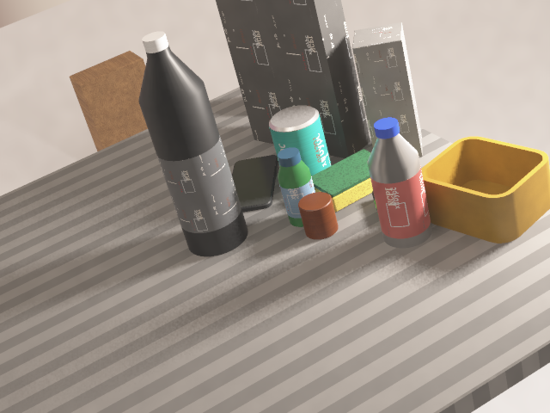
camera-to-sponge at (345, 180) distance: 4 feet
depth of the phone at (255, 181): 5 feet
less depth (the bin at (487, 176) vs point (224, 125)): The bin at (487, 176)
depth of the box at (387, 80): 4 feet
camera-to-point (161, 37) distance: 4 feet
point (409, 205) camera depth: 4 feet
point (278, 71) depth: 5 feet
